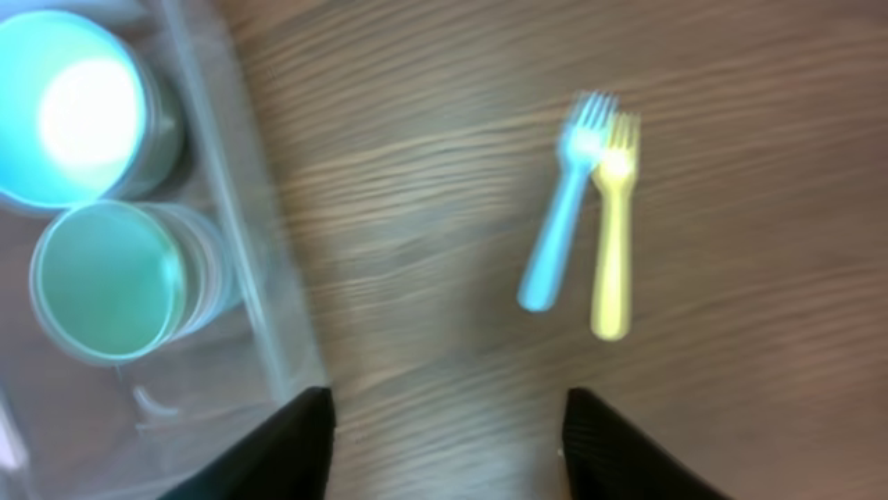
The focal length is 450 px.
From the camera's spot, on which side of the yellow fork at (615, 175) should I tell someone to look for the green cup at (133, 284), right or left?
Left
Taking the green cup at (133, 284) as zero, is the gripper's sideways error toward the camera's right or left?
Right
